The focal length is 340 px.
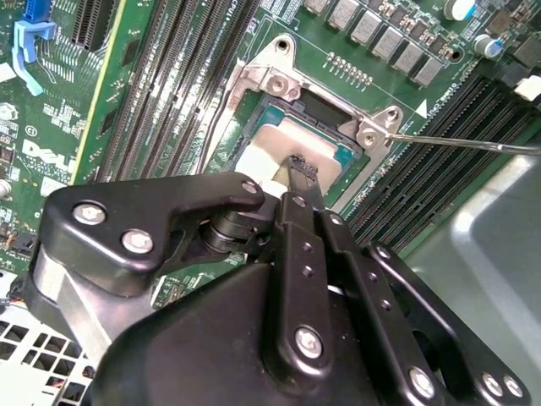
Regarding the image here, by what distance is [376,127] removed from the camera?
14.3 cm

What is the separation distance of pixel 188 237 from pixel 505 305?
130 mm

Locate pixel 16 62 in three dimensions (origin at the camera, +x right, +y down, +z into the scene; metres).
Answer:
(-0.092, -0.050, 0.120)

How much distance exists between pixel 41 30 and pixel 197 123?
6.5 centimetres

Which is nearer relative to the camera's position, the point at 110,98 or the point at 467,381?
the point at 467,381

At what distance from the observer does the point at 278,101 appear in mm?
140

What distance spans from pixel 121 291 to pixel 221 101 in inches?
3.78

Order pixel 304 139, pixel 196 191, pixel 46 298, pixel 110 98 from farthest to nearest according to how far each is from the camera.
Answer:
pixel 304 139
pixel 110 98
pixel 196 191
pixel 46 298

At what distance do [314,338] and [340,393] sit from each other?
0.039 ft

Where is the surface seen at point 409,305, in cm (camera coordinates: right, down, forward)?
(4.6, 3.5, 10.9)

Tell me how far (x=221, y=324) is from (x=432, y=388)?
4.5 cm

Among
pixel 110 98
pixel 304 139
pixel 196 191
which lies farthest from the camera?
pixel 304 139

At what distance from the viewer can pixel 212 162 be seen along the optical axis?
0.517ft

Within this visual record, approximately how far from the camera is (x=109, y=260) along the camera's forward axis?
0.065 metres

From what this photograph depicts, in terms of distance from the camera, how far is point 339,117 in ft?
0.481

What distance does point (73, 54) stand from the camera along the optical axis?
134 mm

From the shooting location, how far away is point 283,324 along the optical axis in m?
0.065

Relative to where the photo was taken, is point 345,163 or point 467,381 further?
point 345,163

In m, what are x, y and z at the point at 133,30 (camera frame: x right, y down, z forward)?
(-0.046, -0.058, 0.113)

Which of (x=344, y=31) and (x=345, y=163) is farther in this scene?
(x=345, y=163)

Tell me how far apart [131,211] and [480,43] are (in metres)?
0.140

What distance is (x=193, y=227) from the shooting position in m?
0.101

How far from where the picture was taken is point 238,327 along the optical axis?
0.222 ft
